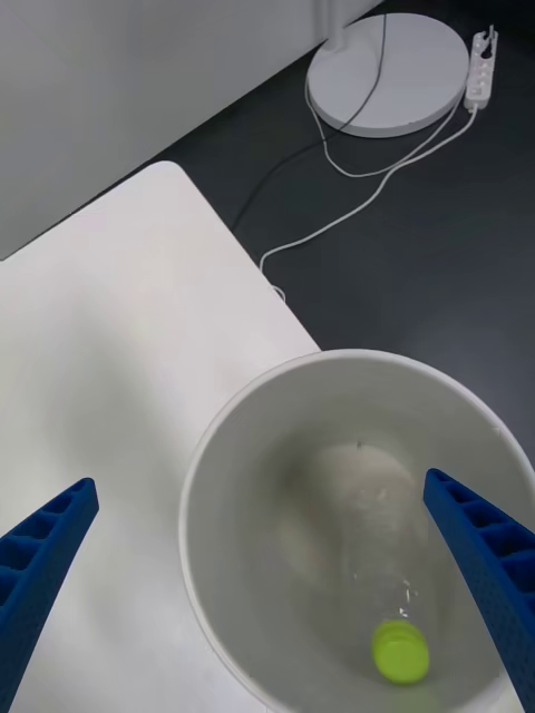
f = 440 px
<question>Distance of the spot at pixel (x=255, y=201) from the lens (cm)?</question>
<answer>about 153.6cm</answer>
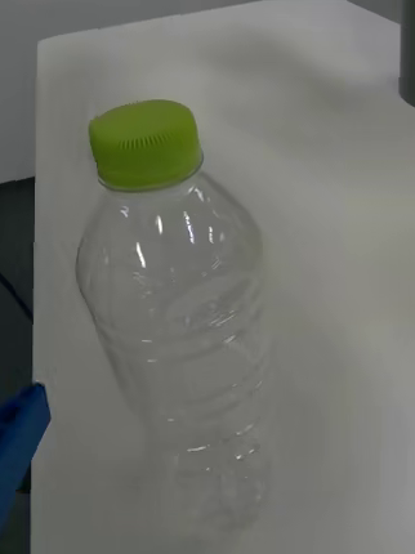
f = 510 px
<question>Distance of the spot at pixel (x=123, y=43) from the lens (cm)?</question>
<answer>about 88.3cm</answer>
